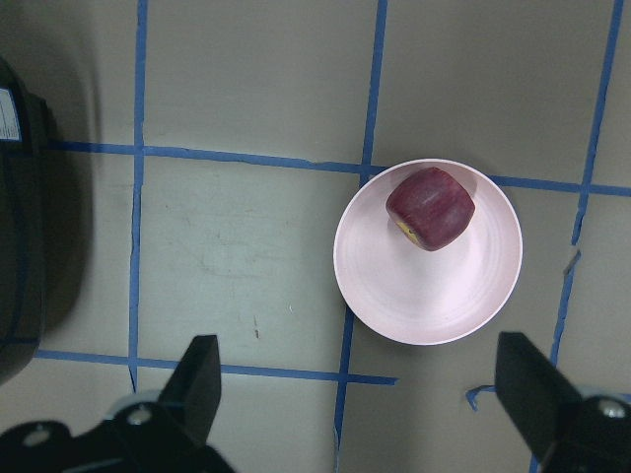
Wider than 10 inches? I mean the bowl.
no
